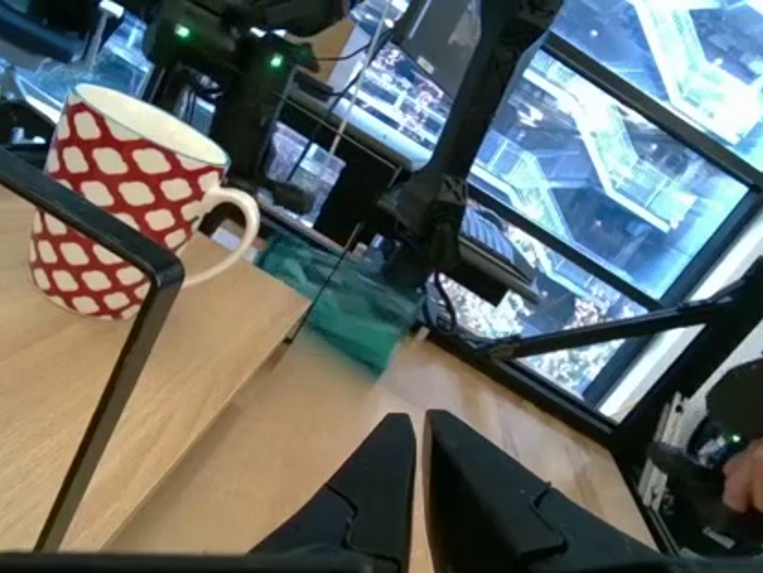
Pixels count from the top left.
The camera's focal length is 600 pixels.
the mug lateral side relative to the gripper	left
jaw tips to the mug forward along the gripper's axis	18.1 centimetres
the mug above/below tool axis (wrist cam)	up 4.0 centimetres
